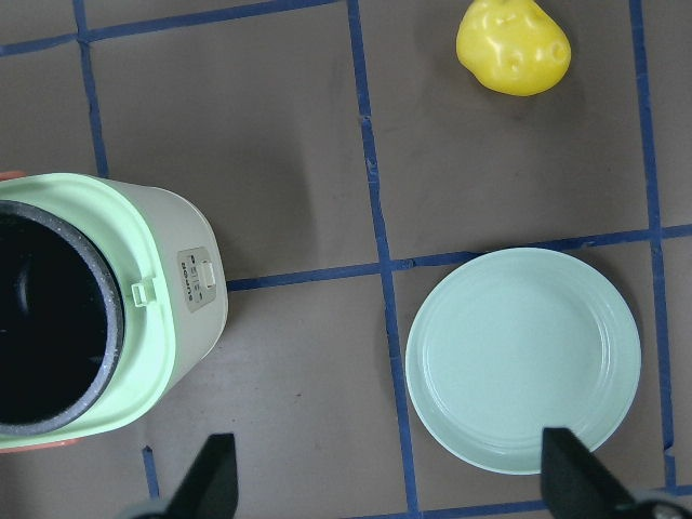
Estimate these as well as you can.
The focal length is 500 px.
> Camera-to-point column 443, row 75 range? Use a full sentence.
As far as I can tell, point column 443, row 75 is 0.438 meters from the camera.
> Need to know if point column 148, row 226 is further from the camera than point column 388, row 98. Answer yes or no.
no
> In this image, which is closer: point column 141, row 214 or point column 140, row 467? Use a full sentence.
Checking point column 141, row 214 against point column 140, row 467, the one with less depth is point column 141, row 214.
